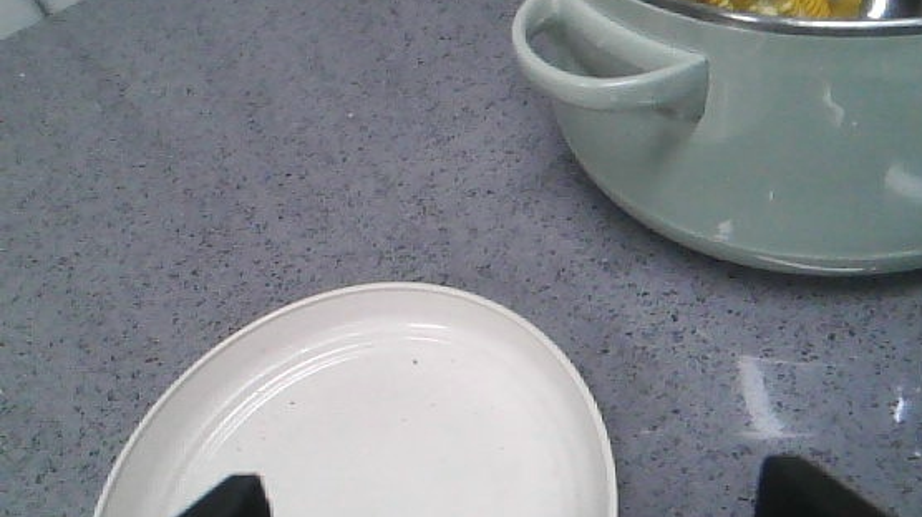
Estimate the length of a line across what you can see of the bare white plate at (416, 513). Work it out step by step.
Physical size ≈ 19.5 cm
Edges: (93, 513), (617, 513)
Apparent size = 617 - 93 = 524 px
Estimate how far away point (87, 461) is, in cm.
35.9
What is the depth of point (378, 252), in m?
0.400
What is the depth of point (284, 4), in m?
0.541
